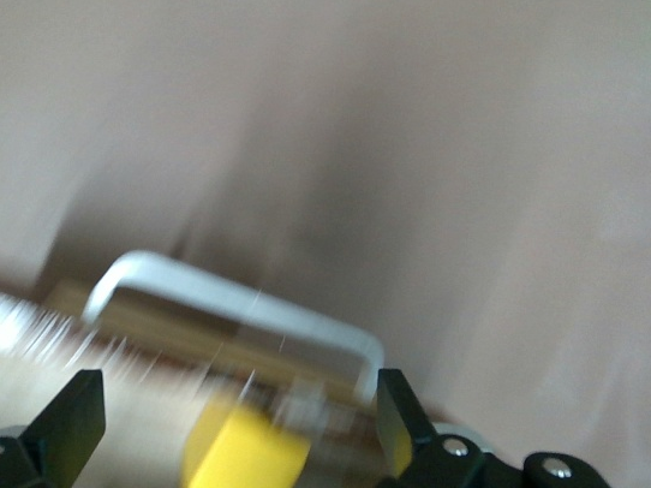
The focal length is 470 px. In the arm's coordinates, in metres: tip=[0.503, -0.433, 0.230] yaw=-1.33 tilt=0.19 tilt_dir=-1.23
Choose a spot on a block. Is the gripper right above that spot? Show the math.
Block: pixel (250, 453)
Going straight down, the gripper lands at: (206, 259)
Gap right in the image ~ 0.011 m
Gap up in the image ~ -0.070 m
Image right, in the arm's axes = (cos(yaw), sin(yaw)) = (cos(-1.33), sin(-1.33)) = (0.238, -0.971)
Image up, in the arm's axes = (-sin(yaw), cos(yaw)) = (0.971, 0.238)
Move = gap right * image right + gap up * image up = 0.011 * (0.238, -0.971) + (-0.070) * (0.971, 0.238) = (-0.065, -0.027) m
New position = tip + move = (0.503, -0.433) + (-0.065, -0.027) = (0.438, -0.460) m
Distance to move = sqrt((-0.065)**2 + (-0.027)**2) = 0.070 m
Lined up (within 0.02 m)? 0.070 >= 0.02, so no
